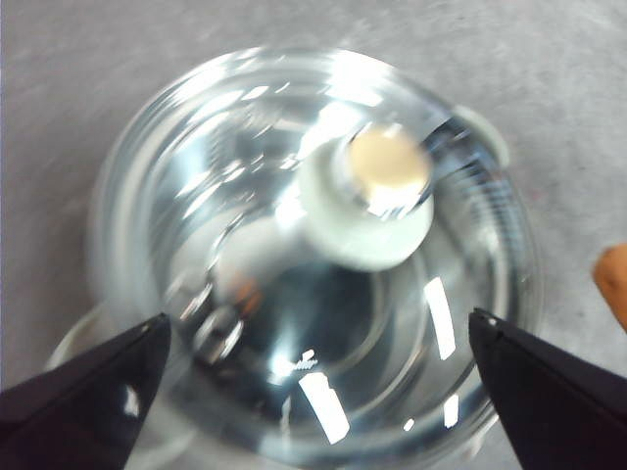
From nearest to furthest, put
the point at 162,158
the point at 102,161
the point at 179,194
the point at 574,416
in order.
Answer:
1. the point at 574,416
2. the point at 162,158
3. the point at 179,194
4. the point at 102,161

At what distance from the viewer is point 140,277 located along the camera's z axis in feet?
0.690

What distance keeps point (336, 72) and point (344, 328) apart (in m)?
0.179

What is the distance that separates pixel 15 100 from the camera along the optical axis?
0.379 meters

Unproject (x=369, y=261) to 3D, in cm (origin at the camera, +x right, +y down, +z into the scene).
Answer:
(2.2, 1.2, 20.1)

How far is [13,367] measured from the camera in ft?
0.971

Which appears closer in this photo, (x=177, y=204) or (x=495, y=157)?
(x=177, y=204)

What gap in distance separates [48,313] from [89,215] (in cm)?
8.1

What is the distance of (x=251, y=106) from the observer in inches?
10.72

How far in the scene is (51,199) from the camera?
0.351 m

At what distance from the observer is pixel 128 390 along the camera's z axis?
10.6cm

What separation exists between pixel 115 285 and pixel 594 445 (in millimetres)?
185

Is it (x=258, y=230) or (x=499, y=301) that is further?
(x=258, y=230)

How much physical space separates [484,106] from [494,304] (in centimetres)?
33.8

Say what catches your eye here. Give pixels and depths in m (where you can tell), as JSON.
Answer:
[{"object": "knob", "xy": [372, 196], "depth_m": 0.186}, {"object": "lid", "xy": [313, 255]}]

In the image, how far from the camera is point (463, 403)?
8.79 inches

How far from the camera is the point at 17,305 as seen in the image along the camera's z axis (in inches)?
12.30

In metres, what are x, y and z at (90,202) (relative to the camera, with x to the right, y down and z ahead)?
(-0.184, -0.027, 0.358)
